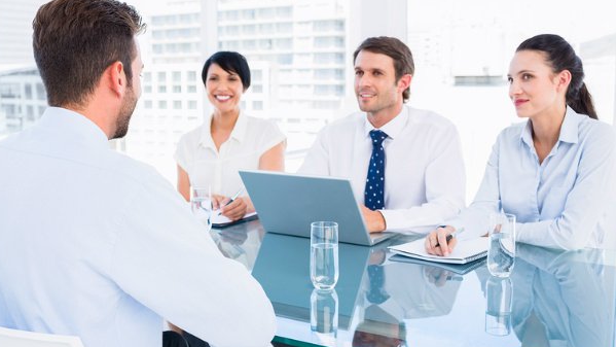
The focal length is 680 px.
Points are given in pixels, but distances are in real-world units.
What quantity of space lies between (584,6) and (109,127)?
2.92 meters

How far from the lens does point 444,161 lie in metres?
2.74

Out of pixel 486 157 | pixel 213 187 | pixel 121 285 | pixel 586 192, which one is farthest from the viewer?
pixel 486 157

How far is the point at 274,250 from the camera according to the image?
2092mm

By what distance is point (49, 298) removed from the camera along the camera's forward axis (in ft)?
3.78

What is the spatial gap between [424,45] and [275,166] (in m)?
1.33

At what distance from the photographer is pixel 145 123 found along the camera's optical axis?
5263mm

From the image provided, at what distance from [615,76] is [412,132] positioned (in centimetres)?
134

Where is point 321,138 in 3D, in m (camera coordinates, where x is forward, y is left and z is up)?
(3.03, -0.06, 0.15)

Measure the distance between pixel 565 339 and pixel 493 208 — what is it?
122cm

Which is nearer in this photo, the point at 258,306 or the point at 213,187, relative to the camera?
the point at 258,306

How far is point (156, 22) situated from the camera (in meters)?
5.07

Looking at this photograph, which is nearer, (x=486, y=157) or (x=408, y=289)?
(x=408, y=289)

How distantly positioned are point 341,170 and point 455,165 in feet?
1.62

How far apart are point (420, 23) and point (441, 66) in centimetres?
29

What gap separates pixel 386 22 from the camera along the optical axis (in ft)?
13.7

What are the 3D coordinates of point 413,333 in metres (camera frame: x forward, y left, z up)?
(1.39, -0.21, -0.32)

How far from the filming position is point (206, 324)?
122 centimetres

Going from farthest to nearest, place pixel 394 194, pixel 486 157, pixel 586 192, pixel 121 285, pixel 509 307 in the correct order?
pixel 486 157 > pixel 394 194 > pixel 586 192 > pixel 509 307 > pixel 121 285

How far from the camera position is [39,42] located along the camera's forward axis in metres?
1.35

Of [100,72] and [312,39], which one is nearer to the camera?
[100,72]

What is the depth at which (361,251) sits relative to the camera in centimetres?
208

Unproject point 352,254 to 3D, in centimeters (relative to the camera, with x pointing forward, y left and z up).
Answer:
(203, -13, -24)
